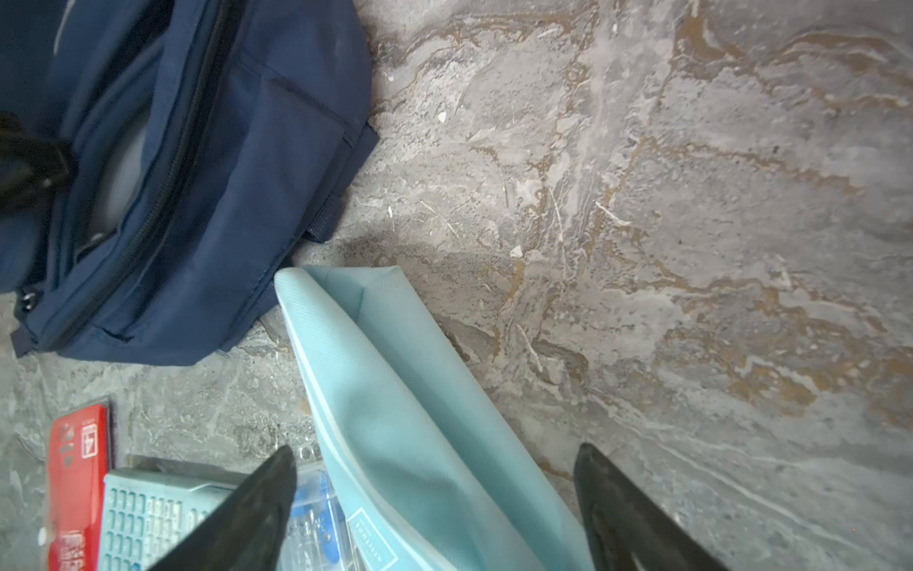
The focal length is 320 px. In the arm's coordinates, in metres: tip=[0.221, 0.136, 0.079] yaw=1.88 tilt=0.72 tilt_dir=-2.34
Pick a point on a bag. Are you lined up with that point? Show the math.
Bag: at (207, 103)
Spot straight below the gripper: (484, 409)
Gap right in the picture ≈ -0.099 m
Gap up in the picture ≈ 0.127 m
Picture right, in the arm's axes = (cos(yaw), sin(yaw)) = (cos(1.88), sin(1.88)) = (-0.304, 0.953)
Picture up, in the arm's axes = (-sin(yaw), cos(yaw)) = (-0.953, -0.304)
Move = gap right · picture right + gap up · picture up = -0.099 · (-0.304, 0.953) + 0.127 · (-0.953, -0.304) = (-0.091, -0.133) m
New position = tip + move = (0.221, 0.136) + (-0.091, -0.133) = (0.130, 0.003) m
Length of the move = √((-0.091)² + (-0.133)²) = 0.161 m
Lined up (within 0.02 m)? 0.161 ≥ 0.02, so no
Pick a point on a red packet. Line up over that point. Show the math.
Red packet: at (77, 450)
Spot straight below the gripper: (484, 409)
Gap right in the picture ≈ -0.331 m
Gap up in the picture ≈ -0.053 m
Picture right, in the arm's axes = (cos(yaw), sin(yaw)) = (cos(1.88), sin(1.88)) = (-0.304, 0.953)
Picture up, in the arm's axes = (-sin(yaw), cos(yaw)) = (-0.953, -0.304)
Move = gap right · picture right + gap up · picture up = -0.331 · (-0.304, 0.953) + (-0.053) · (-0.953, -0.304) = (0.151, -0.299) m
New position = tip + move = (0.221, 0.136) + (0.151, -0.299) = (0.372, -0.163) m
Length of the move = √(0.151² + (-0.299)²) = 0.335 m
Lined up to begin with (within 0.02 m)? 0.335 ≥ 0.02, so no
